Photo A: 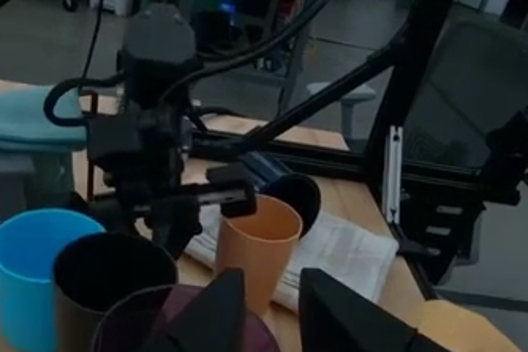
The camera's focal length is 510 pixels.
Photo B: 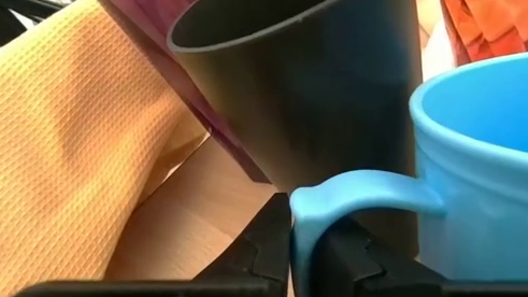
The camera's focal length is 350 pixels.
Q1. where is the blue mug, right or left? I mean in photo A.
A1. Left

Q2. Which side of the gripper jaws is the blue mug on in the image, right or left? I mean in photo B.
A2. Right

